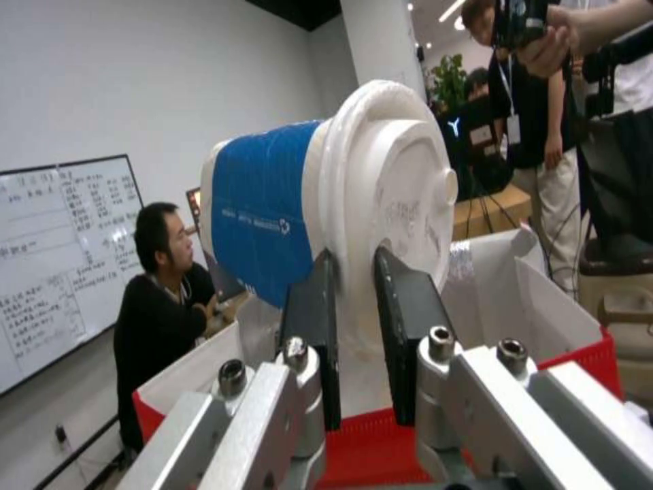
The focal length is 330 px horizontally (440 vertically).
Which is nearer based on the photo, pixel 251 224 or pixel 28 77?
pixel 251 224

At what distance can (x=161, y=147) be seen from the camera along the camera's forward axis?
3.019m

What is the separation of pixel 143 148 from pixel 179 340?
6.245ft

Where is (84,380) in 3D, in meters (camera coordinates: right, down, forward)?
(-1.688, 0.695, 2.288)

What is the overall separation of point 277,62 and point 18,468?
15.281 ft

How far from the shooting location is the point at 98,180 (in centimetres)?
241.9

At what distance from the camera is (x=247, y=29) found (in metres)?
4.598

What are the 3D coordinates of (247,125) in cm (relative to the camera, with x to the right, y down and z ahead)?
(-99.2, -117.0, 419.5)

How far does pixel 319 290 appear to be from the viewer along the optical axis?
0.112m

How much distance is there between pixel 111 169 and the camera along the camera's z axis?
2.515 metres

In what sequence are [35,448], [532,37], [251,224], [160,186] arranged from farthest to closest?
[160,186]
[35,448]
[532,37]
[251,224]

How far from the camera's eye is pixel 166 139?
3.079m

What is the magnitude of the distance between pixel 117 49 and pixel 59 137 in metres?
0.863

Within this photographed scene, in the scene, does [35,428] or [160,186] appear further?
[160,186]

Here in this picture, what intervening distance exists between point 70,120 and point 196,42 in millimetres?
1691

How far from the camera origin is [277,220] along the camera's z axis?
15.6 cm

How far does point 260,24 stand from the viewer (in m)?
4.932

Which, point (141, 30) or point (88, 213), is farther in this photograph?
point (141, 30)

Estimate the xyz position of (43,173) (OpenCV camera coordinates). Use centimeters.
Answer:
(-181.7, -36.1, 211.0)

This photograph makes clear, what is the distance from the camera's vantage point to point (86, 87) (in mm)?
2506

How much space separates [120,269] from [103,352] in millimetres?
473

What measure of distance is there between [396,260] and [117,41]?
349.5 cm

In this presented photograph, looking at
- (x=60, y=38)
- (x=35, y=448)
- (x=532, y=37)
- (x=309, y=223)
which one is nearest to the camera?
(x=309, y=223)
